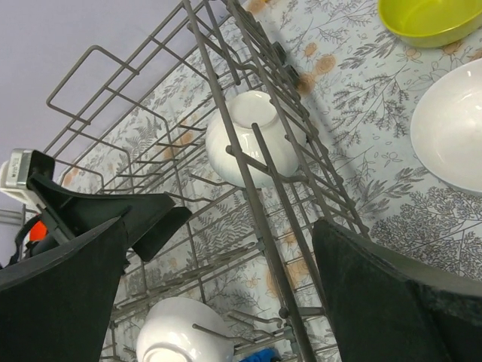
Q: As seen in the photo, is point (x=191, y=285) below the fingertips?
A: yes
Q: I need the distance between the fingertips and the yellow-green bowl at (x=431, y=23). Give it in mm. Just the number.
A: 373
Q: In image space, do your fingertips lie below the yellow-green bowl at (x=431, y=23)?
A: yes
